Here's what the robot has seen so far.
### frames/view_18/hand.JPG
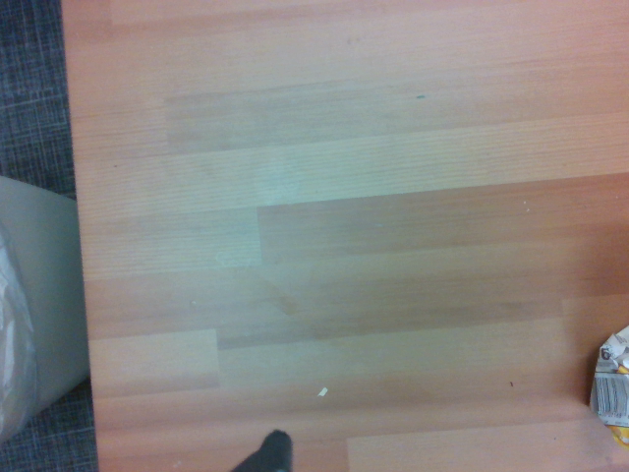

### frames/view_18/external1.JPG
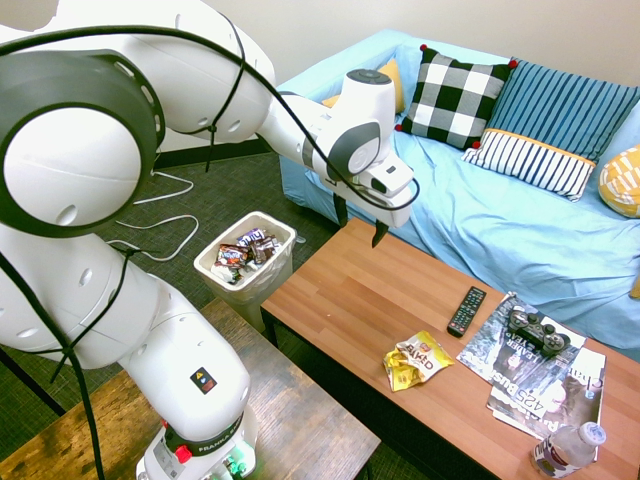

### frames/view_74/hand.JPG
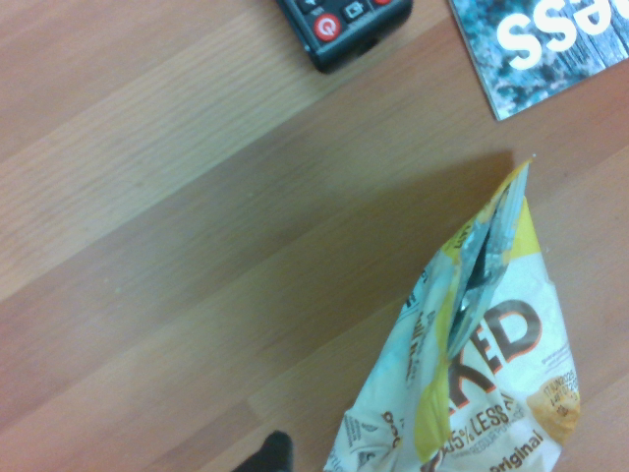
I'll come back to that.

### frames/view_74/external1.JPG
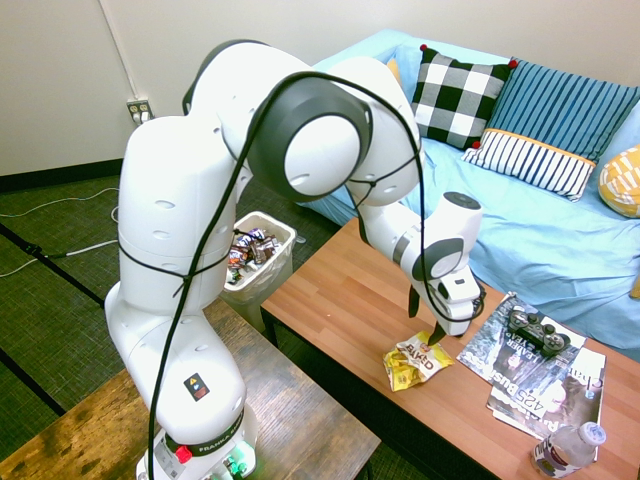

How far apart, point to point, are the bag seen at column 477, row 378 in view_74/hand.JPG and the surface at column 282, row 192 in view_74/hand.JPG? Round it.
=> 11 cm
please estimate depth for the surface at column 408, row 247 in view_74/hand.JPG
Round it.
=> 25 cm
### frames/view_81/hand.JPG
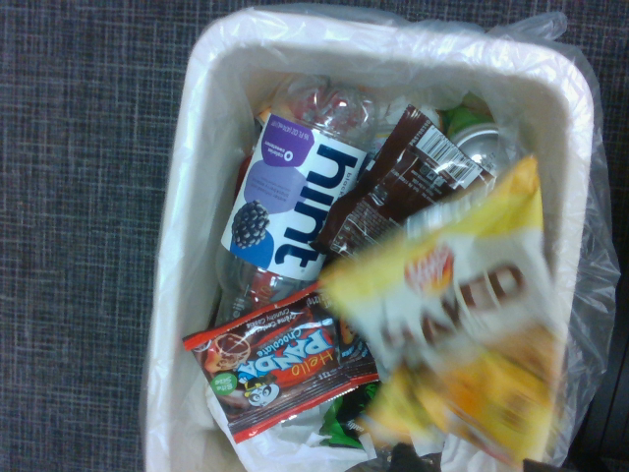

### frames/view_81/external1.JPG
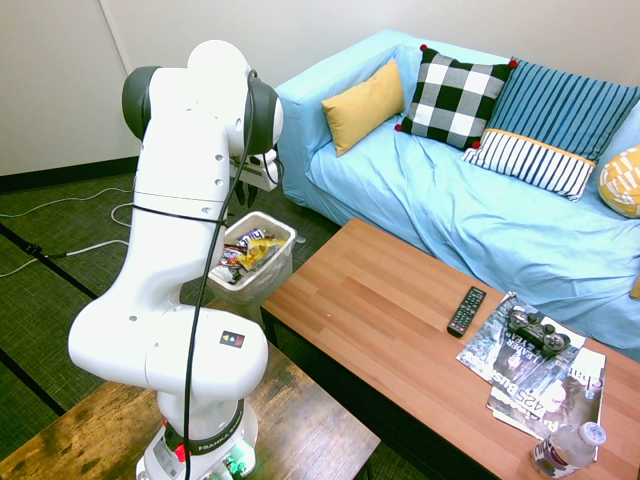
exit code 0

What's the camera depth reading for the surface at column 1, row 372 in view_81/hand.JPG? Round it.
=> 37 cm
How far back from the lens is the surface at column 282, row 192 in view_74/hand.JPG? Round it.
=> 24 cm
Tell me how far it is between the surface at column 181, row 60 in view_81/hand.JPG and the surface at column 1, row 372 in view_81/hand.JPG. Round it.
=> 22 cm
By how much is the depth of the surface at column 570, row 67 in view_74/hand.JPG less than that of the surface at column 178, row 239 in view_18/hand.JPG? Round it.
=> 18 cm
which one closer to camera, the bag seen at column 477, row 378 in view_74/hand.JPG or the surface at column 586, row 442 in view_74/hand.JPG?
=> the bag seen at column 477, row 378 in view_74/hand.JPG
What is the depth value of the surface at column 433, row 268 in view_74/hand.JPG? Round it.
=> 23 cm
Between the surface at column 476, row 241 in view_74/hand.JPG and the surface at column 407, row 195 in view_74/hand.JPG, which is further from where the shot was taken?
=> the surface at column 407, row 195 in view_74/hand.JPG
